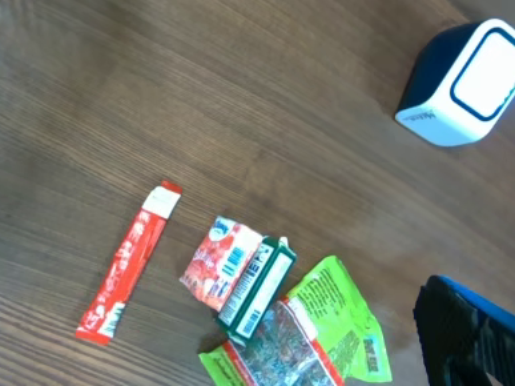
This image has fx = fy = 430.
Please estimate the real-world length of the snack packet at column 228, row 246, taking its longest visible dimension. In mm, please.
around 73 millimeters
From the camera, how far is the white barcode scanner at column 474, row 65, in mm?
About 435 millimeters.
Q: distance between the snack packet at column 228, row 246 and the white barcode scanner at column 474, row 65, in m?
About 0.311 meters apart.
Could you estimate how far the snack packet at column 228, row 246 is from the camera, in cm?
That's 36.9 centimeters.
